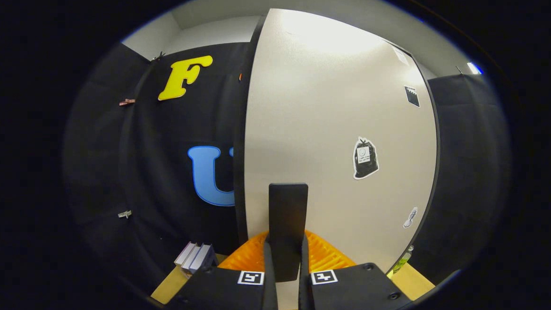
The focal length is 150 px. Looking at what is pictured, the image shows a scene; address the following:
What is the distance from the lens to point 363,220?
0.155 meters

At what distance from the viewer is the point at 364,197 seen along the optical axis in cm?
15.3

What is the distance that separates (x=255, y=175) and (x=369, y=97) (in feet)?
0.542

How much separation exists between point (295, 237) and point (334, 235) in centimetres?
7.9

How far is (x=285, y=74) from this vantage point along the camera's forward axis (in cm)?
14.5

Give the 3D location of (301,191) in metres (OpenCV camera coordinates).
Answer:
(0.019, 0.030, 0.108)

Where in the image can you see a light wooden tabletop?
(168,288)

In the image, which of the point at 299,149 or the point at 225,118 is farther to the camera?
the point at 225,118

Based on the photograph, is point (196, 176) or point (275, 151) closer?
point (275, 151)

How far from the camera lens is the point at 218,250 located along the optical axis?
1.997 feet

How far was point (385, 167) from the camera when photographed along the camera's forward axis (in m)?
0.153

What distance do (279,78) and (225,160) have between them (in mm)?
545

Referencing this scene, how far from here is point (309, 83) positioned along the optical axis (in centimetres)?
14.5

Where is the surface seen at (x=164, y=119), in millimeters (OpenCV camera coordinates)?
(-542, -211, 588)

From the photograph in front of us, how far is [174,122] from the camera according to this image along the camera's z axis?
597 mm

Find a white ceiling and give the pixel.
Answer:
(234, 4)

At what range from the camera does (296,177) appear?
14.6 cm

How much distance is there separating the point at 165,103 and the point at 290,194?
80.9 cm
